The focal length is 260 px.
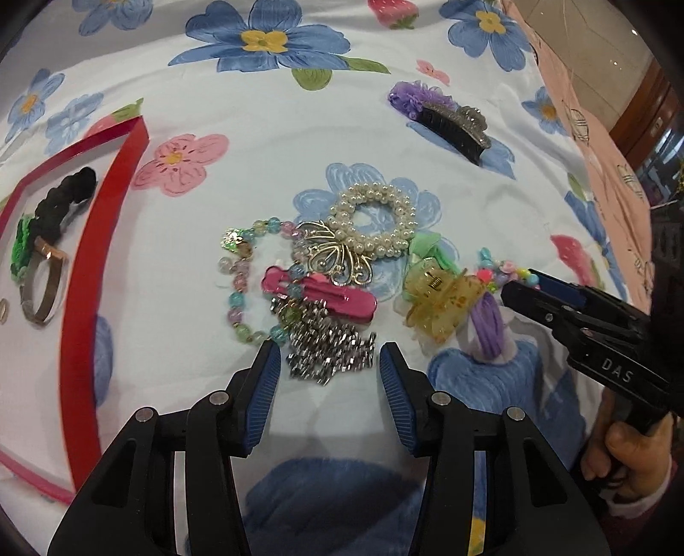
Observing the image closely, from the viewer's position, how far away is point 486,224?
187mm

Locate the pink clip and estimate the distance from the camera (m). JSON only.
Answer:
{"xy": [325, 297], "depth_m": 0.130}

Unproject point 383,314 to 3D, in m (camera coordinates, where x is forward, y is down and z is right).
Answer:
(0.139, 0.017, 0.029)

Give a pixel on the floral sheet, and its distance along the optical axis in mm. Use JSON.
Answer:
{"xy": [265, 141], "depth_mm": 185}

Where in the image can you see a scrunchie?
(64, 203)

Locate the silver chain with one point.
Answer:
(327, 347)

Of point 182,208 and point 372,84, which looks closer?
point 182,208

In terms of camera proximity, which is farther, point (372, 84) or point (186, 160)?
point (372, 84)

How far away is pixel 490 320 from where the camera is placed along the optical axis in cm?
12.4

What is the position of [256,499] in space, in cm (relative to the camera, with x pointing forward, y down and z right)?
(6.9, 8.0, -2.7)

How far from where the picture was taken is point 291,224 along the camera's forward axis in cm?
15.5

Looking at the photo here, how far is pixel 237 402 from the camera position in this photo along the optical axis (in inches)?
2.96

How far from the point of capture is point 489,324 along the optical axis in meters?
0.121

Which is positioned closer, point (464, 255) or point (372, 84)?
point (464, 255)

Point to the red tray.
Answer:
[103, 223]

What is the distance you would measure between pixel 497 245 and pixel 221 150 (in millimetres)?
230

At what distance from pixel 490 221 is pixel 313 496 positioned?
225 millimetres

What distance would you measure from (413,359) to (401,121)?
242 millimetres

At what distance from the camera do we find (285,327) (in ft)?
0.409

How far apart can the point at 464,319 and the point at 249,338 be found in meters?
0.108

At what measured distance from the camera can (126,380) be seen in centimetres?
9.7

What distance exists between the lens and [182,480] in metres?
0.080
